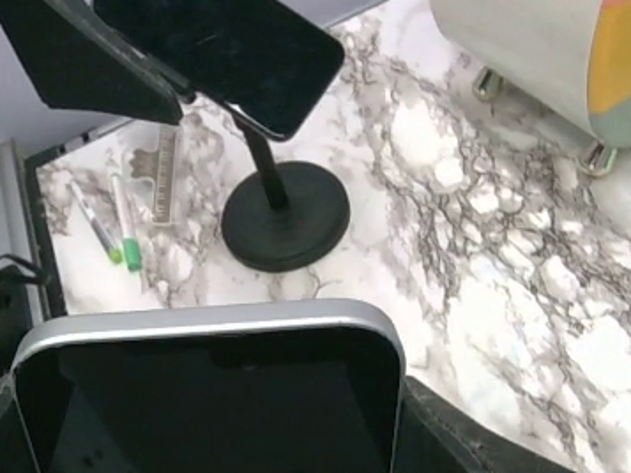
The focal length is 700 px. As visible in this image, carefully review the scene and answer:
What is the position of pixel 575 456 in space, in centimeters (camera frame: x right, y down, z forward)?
(16.2, 13.8, 44.0)

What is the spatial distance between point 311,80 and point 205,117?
32.0 cm

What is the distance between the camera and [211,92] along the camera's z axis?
41.0 centimetres

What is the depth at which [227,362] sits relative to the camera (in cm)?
11.6

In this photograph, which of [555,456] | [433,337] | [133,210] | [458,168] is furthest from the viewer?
[133,210]

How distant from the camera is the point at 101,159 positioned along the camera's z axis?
711mm

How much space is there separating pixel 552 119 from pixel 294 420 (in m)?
0.547

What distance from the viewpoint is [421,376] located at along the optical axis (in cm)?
49.3

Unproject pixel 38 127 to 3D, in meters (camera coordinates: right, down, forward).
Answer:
(-0.311, -0.122, 0.761)

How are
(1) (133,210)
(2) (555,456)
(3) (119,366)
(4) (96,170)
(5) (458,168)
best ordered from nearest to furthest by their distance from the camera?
1. (3) (119,366)
2. (2) (555,456)
3. (5) (458,168)
4. (1) (133,210)
5. (4) (96,170)

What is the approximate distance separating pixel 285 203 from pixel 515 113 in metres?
0.214

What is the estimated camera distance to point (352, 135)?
0.653 metres

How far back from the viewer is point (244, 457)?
126 millimetres

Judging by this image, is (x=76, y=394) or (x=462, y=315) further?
(x=462, y=315)

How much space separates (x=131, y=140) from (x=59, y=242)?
0.128m

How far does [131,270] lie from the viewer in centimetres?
61.0

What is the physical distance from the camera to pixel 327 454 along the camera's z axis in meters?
0.127

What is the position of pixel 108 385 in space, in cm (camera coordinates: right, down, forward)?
(-3.6, 2.6, 11.6)

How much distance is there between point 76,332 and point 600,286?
465 mm

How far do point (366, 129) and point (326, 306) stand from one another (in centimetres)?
54.8

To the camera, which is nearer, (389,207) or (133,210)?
(389,207)

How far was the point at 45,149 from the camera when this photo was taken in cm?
77.9

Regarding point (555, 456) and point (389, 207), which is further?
point (389, 207)
